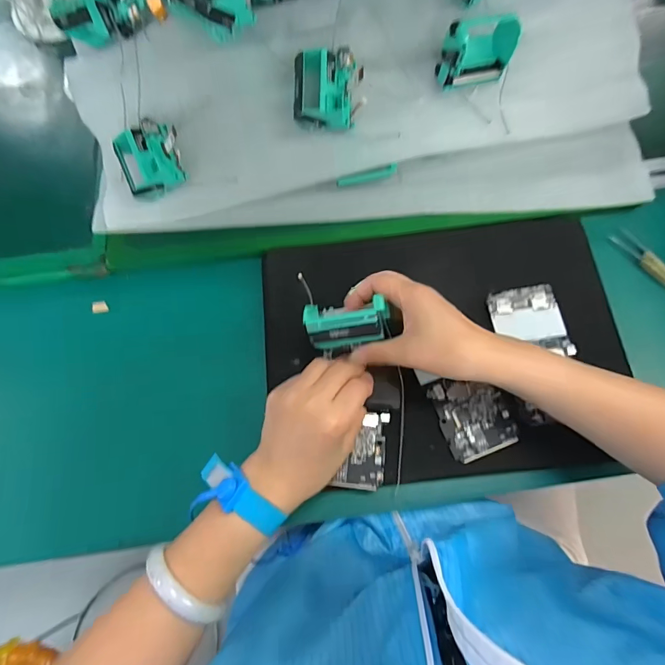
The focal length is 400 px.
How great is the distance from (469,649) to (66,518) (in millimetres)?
1153

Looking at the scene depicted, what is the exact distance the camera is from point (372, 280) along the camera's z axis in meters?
0.352

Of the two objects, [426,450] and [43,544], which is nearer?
[426,450]

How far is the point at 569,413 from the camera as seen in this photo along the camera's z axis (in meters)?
0.304

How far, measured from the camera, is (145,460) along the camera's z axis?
1.147 meters

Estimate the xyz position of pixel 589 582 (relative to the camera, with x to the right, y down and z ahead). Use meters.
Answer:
(0.184, 0.178, 0.291)

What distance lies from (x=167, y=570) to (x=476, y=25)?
1.798 feet

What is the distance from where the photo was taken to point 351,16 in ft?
1.302

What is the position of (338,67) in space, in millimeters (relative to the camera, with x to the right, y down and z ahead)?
(6, -252, 374)

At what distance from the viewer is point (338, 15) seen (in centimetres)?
40.2

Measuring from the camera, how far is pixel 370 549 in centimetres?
39.8

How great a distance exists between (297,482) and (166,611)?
0.119 meters

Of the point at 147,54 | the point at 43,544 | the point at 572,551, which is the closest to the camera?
the point at 147,54

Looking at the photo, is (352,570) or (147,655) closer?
(147,655)

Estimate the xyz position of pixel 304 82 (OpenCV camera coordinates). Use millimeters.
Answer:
(-25, -234, 369)

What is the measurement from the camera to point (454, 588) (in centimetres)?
23.7

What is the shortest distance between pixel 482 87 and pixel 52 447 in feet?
3.521

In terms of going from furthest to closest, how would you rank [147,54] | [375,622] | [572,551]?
[572,551] > [147,54] > [375,622]

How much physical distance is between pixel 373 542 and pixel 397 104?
0.434 meters

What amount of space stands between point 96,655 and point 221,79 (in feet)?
1.568

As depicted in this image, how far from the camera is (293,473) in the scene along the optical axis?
1.037ft

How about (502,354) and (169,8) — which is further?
(169,8)

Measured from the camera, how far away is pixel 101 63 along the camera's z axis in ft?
1.441
